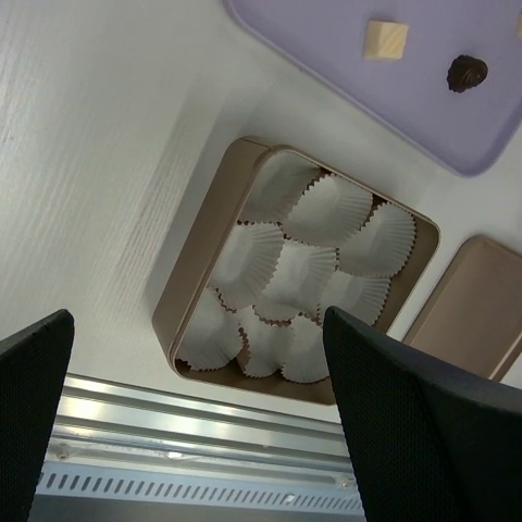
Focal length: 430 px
Of the two candidates, the vacant paper cup near <331, 211> and the cream cube near <386, 37>, the one nearest the TCP is the vacant paper cup.
